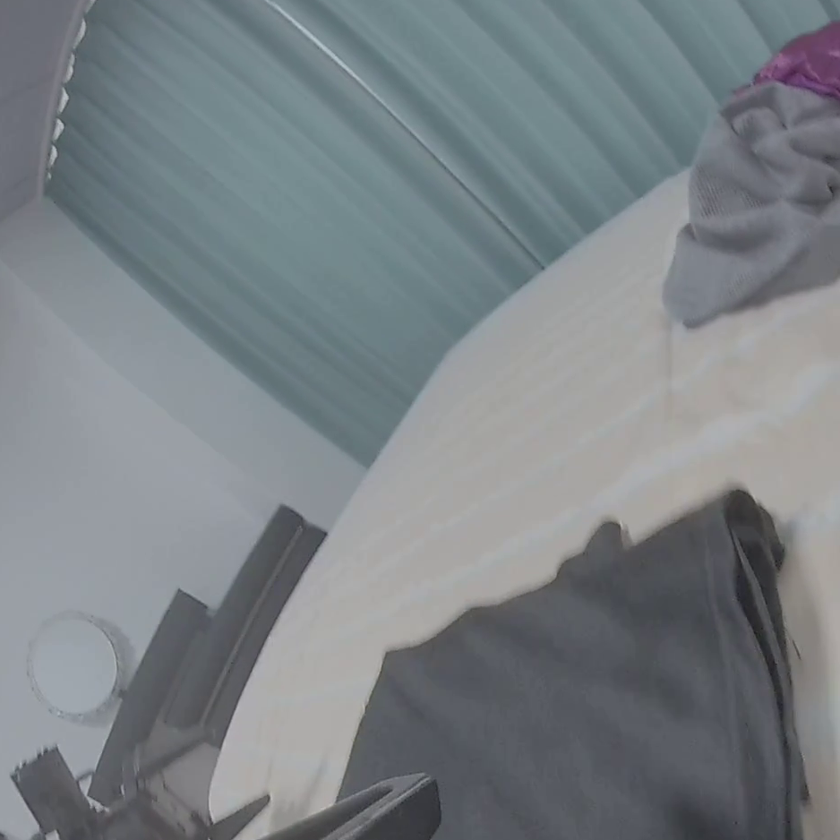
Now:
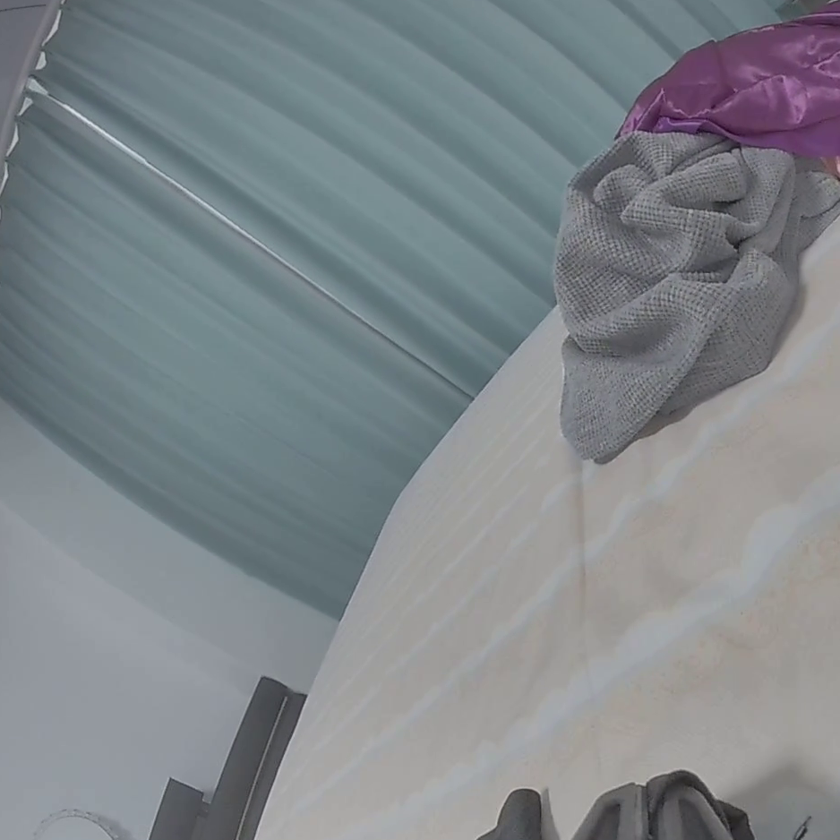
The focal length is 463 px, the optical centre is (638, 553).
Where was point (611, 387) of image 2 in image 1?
[715, 270]
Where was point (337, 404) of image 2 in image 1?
[403, 250]
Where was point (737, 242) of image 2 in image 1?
[834, 188]
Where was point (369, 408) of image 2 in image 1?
[435, 260]
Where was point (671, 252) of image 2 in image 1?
[784, 183]
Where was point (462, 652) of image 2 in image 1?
[546, 452]
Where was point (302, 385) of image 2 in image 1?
[372, 226]
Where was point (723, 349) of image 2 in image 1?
[806, 262]
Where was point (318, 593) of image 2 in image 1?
[348, 433]
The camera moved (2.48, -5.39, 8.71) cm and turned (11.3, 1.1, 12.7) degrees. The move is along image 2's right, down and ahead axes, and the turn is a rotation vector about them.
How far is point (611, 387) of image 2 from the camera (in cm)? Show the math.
Same point in image 1: (715, 270)
Lens distortion: too large to triangulate
Depth ≈ 23.9 cm
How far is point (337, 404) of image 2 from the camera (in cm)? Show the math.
Same point in image 1: (403, 250)
Lens distortion: too large to triangulate
Depth ≈ 149.5 cm
